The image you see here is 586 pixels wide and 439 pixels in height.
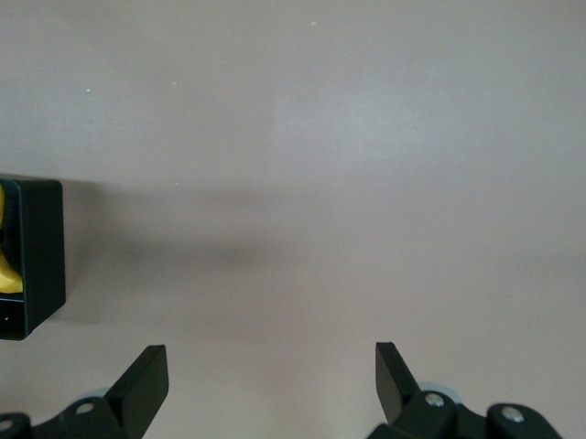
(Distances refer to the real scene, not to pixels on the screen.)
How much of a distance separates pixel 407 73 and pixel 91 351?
719 mm

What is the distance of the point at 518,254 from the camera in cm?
58.2

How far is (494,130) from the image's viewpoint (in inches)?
21.53

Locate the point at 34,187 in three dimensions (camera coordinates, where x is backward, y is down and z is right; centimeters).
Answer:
(-50.7, -4.9, -37.7)

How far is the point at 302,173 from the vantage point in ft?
1.864

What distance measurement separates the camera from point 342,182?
56.9 cm

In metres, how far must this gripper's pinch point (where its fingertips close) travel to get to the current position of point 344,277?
0.445

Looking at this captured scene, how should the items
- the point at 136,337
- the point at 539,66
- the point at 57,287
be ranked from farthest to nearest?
the point at 136,337, the point at 57,287, the point at 539,66

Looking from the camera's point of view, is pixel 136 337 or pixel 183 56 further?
pixel 136 337

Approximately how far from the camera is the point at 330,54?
21.03 inches

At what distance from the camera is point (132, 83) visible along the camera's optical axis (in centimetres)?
54.9

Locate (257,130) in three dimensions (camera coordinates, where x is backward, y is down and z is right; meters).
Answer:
(-0.558, -0.143, -0.059)

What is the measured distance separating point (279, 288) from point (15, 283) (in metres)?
0.403

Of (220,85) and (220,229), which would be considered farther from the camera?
(220,229)

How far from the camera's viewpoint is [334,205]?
57.6 centimetres

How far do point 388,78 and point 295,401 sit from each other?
0.577 meters

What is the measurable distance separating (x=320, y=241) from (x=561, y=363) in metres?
0.476

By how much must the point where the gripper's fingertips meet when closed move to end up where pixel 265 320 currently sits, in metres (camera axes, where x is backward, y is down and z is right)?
(-0.452, 0.114, -0.040)

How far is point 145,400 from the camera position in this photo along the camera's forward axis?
0.128m

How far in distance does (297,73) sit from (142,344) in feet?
1.746

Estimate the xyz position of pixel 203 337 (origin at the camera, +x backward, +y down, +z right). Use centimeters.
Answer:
(-62.5, 20.7, -16.2)

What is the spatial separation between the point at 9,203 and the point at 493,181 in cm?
76.0

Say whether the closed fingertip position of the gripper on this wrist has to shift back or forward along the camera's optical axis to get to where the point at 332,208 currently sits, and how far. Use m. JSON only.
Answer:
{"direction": "forward", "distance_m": 0.413}

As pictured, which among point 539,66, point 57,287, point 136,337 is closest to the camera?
point 539,66

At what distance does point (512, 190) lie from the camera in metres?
0.563

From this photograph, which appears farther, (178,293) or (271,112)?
(178,293)

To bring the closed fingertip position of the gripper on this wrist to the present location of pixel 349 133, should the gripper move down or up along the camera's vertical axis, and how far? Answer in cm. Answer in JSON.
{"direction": "up", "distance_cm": 19.7}
